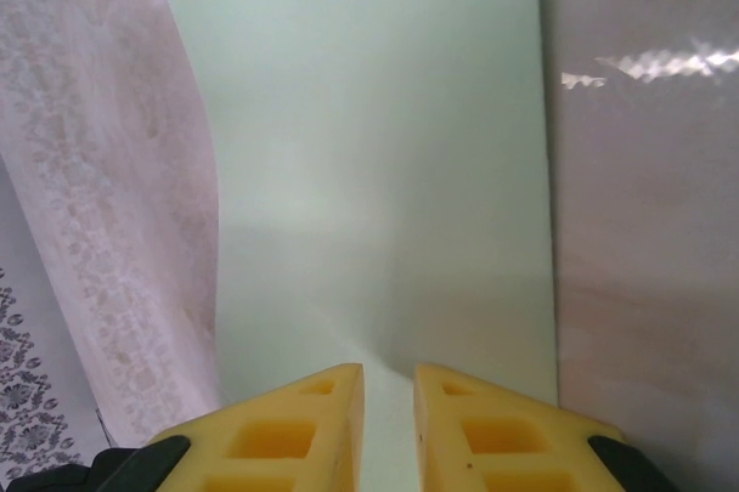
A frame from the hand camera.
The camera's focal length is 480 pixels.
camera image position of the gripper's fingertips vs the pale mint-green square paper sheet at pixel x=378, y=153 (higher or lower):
lower
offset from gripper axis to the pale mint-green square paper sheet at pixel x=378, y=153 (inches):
0.1 to the left, 1.8 up
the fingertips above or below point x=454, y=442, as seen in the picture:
above
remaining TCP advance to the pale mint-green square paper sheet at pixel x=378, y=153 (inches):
0.3
